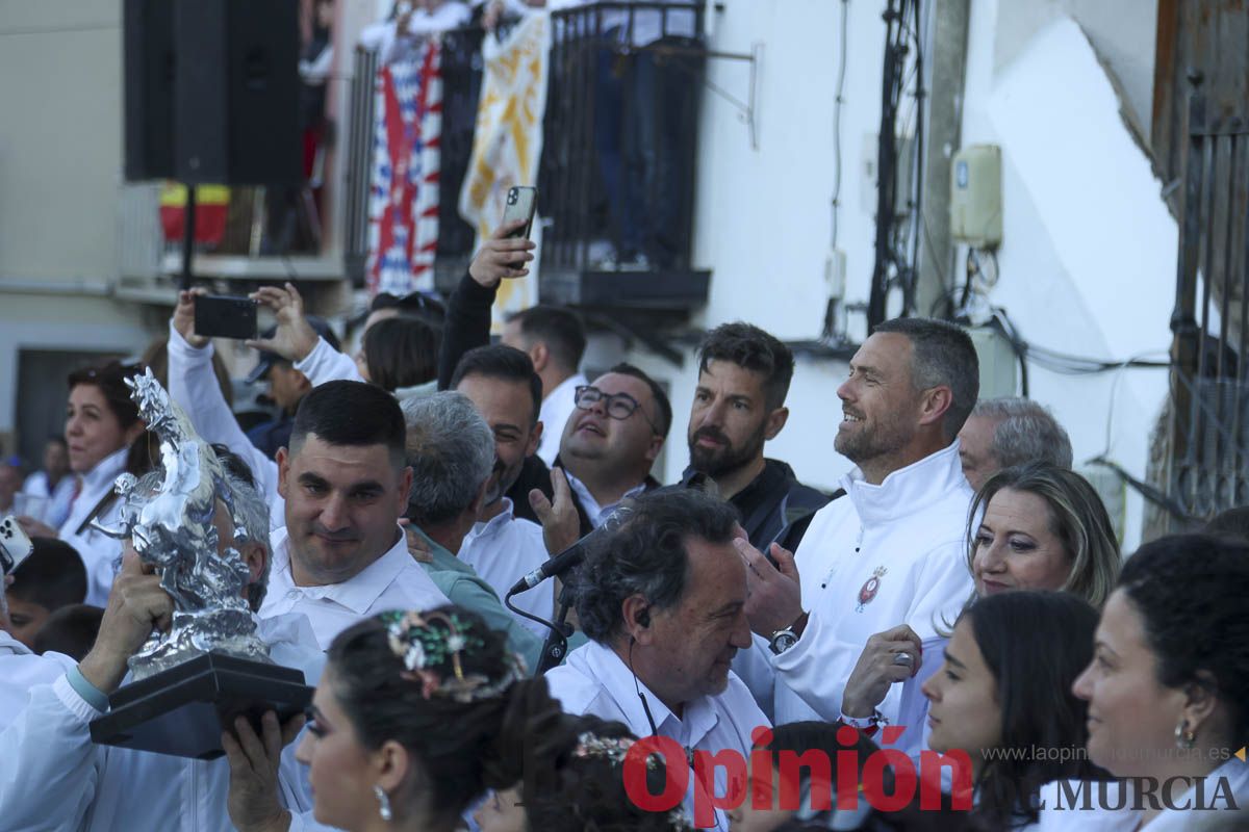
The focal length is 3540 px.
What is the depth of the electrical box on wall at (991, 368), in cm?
1438.3
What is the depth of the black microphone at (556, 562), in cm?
759.4
